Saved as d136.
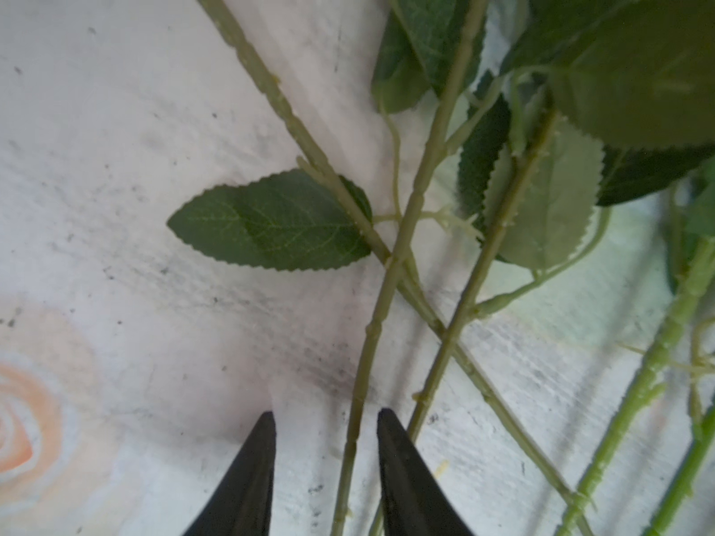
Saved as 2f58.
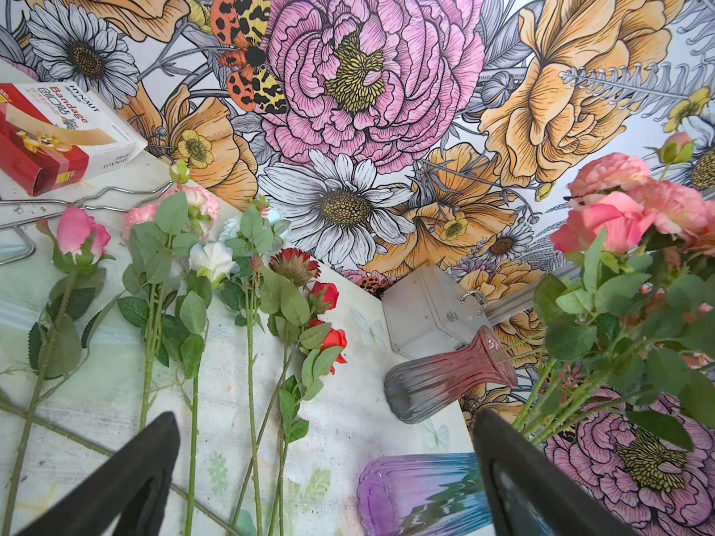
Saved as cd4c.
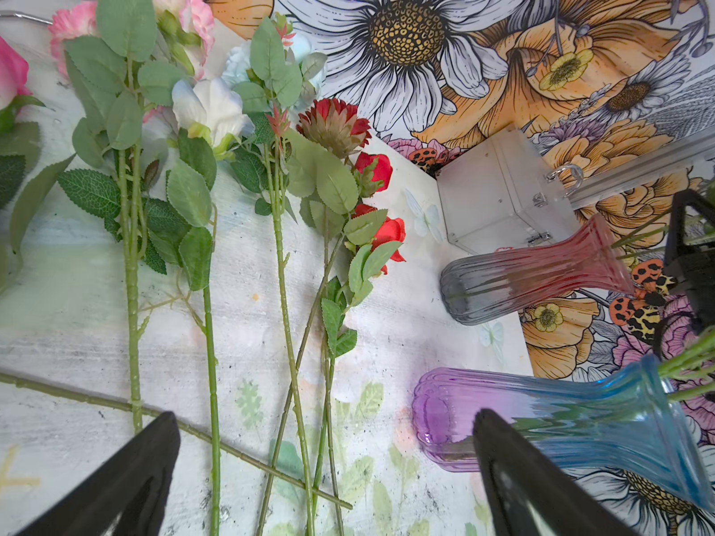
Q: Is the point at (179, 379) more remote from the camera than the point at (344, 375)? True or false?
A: False
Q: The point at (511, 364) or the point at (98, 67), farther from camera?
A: The point at (511, 364)
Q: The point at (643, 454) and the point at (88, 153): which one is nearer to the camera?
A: The point at (88, 153)
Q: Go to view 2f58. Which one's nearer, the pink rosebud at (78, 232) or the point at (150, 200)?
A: The pink rosebud at (78, 232)
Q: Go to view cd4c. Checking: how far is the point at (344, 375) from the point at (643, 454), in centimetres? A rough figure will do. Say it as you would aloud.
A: Twenty-three centimetres
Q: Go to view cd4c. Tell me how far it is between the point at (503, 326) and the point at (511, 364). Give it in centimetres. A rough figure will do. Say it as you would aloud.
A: Seven centimetres
